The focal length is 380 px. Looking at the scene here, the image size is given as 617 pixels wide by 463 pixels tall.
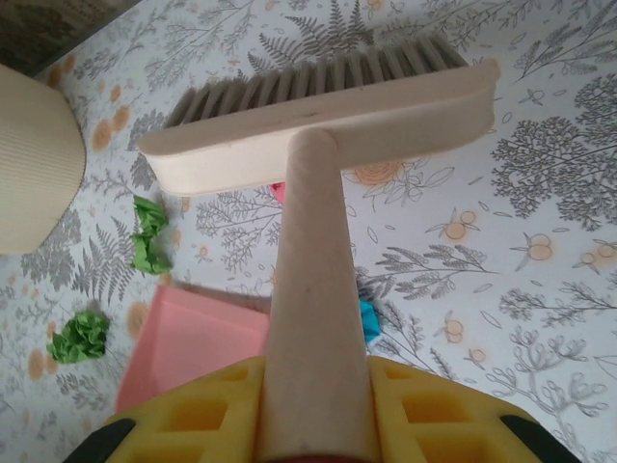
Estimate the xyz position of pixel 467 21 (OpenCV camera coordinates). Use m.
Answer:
(0.104, -0.140, 0.249)

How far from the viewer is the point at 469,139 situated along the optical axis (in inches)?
5.98

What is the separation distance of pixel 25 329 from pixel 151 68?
1.271 ft

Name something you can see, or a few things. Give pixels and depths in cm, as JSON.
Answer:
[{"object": "brush", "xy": [323, 126], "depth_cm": 14.5}]

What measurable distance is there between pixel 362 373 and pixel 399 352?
18.4 cm

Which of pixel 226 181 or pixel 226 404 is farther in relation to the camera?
pixel 226 181

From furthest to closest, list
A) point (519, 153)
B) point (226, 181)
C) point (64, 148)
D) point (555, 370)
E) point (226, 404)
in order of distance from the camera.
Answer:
point (64, 148) → point (519, 153) → point (555, 370) → point (226, 181) → point (226, 404)

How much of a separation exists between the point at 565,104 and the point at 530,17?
0.201 feet

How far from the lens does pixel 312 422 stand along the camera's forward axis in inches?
2.58

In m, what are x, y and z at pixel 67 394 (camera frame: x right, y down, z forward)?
(-0.285, 0.191, 0.436)

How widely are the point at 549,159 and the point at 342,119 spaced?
5.71 inches

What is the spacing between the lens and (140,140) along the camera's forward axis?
16.6cm

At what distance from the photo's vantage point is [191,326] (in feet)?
1.12

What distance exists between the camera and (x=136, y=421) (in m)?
0.07

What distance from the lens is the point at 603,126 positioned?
0.20 metres

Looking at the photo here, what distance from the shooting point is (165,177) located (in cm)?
16.2

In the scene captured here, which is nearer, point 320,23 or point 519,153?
point 519,153

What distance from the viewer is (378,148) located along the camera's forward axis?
0.500 feet
